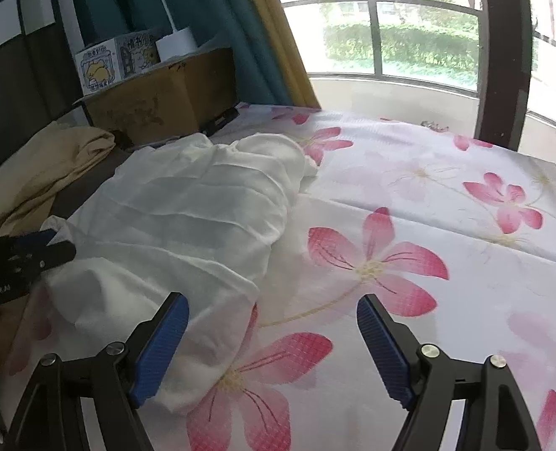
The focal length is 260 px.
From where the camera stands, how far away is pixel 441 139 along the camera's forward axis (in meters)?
0.294

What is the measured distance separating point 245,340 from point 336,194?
151 millimetres

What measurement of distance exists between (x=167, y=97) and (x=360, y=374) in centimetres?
41.6

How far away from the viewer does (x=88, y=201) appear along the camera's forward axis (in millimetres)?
194

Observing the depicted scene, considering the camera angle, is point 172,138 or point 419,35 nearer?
point 172,138

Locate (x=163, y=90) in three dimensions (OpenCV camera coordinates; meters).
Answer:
(-0.173, -0.208, 0.331)

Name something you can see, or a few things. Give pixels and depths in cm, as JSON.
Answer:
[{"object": "crumpled white garment", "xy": [200, 220], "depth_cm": 14.6}, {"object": "flowered bedsheet", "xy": [422, 212], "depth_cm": 20.2}]

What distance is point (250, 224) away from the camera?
0.141m

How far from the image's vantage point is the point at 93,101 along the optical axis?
0.370m

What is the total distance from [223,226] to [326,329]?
85mm

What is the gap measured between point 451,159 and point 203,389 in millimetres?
335

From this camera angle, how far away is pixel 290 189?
183mm

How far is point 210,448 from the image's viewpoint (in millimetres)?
96

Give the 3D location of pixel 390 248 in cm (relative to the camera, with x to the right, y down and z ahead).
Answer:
(8.3, 1.7, 18.0)

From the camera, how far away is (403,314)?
14.0cm

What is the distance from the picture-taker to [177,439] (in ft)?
0.326

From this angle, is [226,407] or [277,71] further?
[277,71]

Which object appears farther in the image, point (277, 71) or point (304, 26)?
point (304, 26)
